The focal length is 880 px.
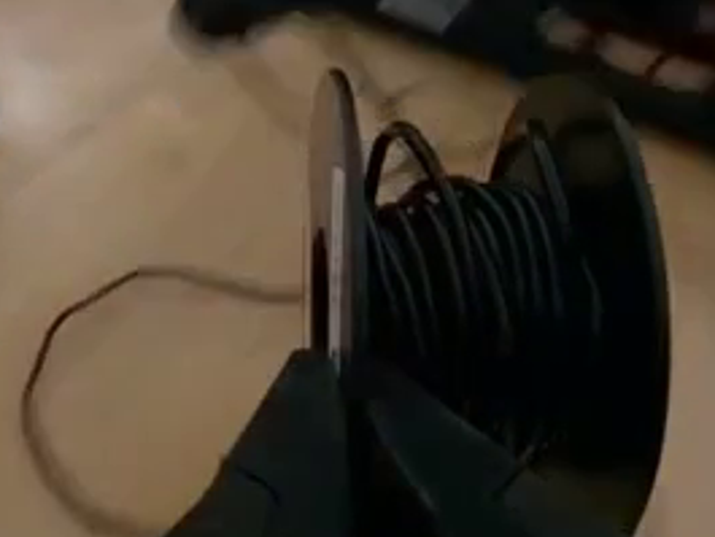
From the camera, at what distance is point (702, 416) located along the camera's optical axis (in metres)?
0.349

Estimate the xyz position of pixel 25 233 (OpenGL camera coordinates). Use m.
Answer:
(-0.123, 0.013, -0.313)

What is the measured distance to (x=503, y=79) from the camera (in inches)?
23.01

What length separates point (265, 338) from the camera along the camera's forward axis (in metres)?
0.308

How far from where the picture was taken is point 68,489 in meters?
0.231

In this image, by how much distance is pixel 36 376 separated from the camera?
26.0 cm

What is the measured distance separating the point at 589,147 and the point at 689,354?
0.272 m

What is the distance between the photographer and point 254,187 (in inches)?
15.28

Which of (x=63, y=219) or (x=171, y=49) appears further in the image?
(x=171, y=49)

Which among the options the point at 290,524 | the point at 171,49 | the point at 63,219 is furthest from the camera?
the point at 171,49

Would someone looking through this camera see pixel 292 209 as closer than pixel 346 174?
No

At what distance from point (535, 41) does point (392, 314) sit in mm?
499

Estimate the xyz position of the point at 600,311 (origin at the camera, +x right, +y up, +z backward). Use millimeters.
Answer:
(34, -6, -128)

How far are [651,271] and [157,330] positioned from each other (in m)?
0.202

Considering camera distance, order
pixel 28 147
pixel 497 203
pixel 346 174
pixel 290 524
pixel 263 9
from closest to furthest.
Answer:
pixel 290 524
pixel 346 174
pixel 497 203
pixel 263 9
pixel 28 147

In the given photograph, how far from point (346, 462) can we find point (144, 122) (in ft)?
1.157

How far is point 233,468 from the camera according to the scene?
7.4 centimetres

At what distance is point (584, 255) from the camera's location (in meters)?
0.131

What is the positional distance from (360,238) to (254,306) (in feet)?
0.688

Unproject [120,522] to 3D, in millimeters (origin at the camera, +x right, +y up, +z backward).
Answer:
(-64, -68, -229)

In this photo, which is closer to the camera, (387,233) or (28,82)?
(387,233)

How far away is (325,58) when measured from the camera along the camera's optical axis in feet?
1.751

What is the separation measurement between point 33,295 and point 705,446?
0.248m
